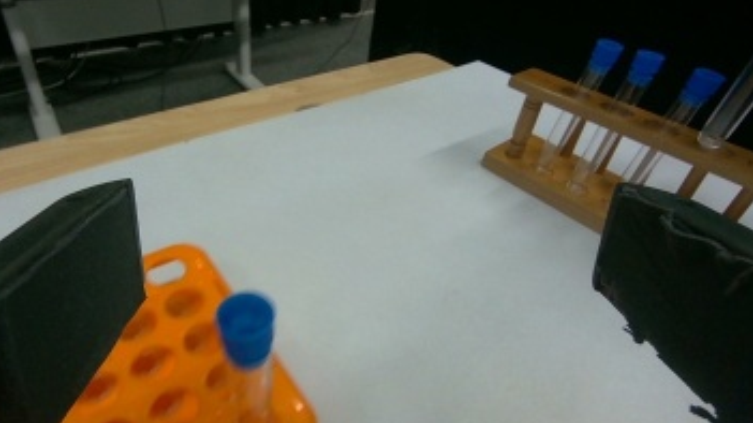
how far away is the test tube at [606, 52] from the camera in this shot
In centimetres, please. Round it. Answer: 31
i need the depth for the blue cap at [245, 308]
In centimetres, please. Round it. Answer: 13
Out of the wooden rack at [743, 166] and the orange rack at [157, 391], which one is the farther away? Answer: wooden rack
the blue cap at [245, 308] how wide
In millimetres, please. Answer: 14
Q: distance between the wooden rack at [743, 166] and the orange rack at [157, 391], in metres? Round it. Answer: 0.34
